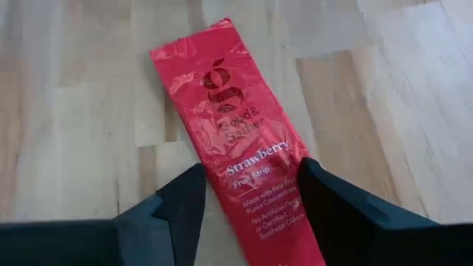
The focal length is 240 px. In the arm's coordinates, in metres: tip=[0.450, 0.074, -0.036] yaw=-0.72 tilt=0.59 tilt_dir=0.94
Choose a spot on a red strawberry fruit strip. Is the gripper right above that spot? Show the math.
Red strawberry fruit strip: at (236, 140)
Where the gripper would land: (259, 174)
Gap right in the picture: about -0.010 m
Gap up in the picture: about 0.016 m
Picture right, in the arm's axes = (cos(yaw), sin(yaw)) = (cos(-0.72), sin(-0.72)) = (0.752, -0.659)
Picture up, in the arm's axes = (-sin(yaw), cos(yaw)) = (0.659, 0.752)
Move = gap right * picture right + gap up * picture up = -0.010 * (0.752, -0.659) + 0.016 * (0.659, 0.752) = (0.003, 0.019) m
Target = tip + move = (0.450, 0.074) + (0.003, 0.019) = (0.453, 0.093) m
Distance to move = sqrt(0.003^2 + 0.019^2) = 0.019 m
Lined up (within 0.02 m)? 0.019 < 0.02, so yes
